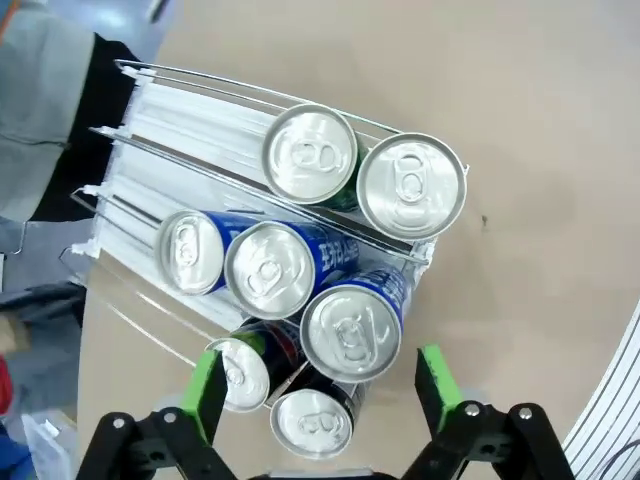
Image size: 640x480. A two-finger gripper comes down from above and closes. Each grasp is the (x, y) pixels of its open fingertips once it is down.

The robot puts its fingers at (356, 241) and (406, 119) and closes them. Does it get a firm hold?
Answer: Yes

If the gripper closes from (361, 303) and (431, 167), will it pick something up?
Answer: No

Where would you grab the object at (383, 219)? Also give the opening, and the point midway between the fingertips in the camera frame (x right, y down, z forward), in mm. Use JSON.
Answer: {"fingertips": [[348, 230], [382, 124]], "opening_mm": 63, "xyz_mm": [24, -37, 198]}

